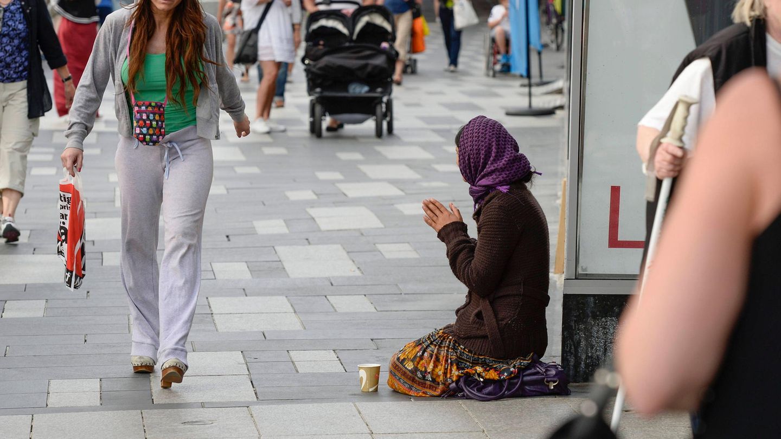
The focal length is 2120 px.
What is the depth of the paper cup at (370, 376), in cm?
853.9
